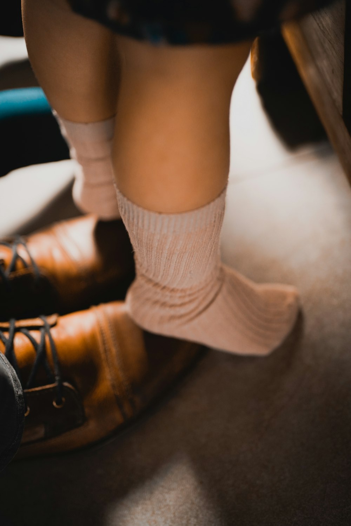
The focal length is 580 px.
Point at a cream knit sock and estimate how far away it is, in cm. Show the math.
Location: (201, 283)
Endpoints: (117, 196), (277, 345)
Size in pixels = √((277 − 117)² + (345 − 196)²) = 219 px
Physical size ≈ 15.5 cm
Depth = focal length × physical size ÷ size in pixels = 580 × 15.5 ÷ 219 = 41.1 cm
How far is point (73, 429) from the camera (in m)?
0.43
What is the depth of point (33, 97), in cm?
50.4
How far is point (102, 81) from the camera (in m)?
0.38
